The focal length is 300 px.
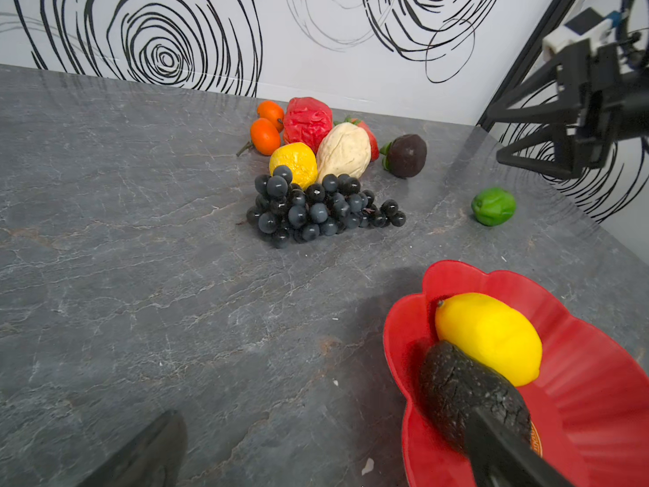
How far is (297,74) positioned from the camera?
56.8 cm

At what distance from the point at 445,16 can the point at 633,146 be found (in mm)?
434

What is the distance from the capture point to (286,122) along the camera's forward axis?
1.310 feet

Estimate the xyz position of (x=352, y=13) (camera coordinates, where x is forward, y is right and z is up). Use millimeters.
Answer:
(537, 51, 382)

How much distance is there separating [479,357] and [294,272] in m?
0.169

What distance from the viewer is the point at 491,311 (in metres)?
0.229

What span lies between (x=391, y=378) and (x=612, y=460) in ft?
0.603

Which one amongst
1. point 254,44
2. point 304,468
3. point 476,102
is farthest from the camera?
point 476,102

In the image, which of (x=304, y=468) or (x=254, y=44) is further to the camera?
(x=254, y=44)

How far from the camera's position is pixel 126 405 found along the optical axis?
182 mm

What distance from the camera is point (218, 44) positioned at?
1.626 ft

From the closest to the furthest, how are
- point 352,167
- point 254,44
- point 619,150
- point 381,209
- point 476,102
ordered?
point 381,209 → point 352,167 → point 254,44 → point 619,150 → point 476,102

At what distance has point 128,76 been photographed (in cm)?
47.4

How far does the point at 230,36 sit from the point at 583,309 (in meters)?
0.638

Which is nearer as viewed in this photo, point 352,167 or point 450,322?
point 450,322

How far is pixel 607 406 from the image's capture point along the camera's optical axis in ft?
0.820

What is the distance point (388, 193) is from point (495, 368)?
0.876 ft

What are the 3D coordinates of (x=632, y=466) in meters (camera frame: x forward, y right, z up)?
(0.222, 0.238, -0.161)

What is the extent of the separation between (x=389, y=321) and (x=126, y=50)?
0.531 m

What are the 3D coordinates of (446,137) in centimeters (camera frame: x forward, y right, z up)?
(65.6, 26.9, 21.6)

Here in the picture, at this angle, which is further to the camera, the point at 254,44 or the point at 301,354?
the point at 254,44

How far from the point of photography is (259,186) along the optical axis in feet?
0.908

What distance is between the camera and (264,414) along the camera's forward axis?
0.651ft
